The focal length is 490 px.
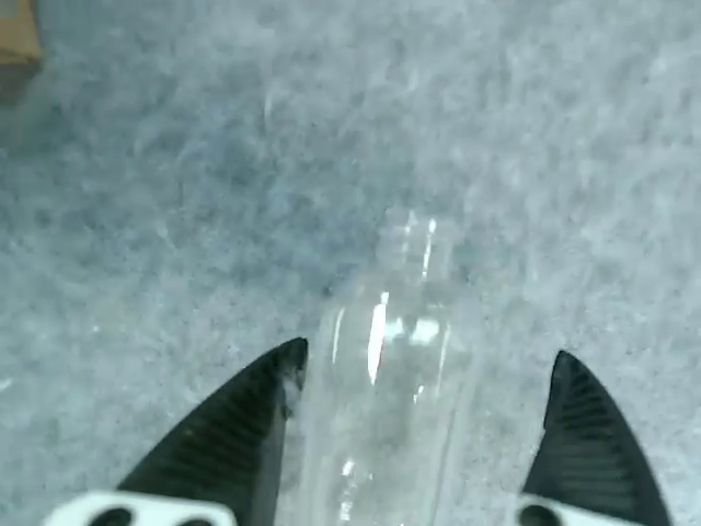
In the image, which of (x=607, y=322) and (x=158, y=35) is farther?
(x=607, y=322)

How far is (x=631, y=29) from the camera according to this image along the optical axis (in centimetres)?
12.4

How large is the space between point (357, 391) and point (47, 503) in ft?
0.361

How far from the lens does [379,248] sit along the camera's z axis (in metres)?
0.139

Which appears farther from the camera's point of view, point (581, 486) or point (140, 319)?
point (140, 319)

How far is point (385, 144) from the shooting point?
131mm

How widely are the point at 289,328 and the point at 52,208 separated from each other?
72 millimetres

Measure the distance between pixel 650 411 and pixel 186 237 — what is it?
150mm

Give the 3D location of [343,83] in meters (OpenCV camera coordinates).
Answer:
(-0.005, -0.046, 0.127)

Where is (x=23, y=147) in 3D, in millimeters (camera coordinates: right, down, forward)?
(-89, -31, 130)

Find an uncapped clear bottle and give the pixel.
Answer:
(383, 374)

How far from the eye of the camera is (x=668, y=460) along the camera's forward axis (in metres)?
0.160

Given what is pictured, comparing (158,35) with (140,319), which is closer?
(158,35)

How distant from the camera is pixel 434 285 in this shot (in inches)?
5.59

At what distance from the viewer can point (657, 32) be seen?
4.89 inches

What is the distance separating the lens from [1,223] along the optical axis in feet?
0.444

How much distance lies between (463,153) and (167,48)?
0.080 metres

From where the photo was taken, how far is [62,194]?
13.3cm
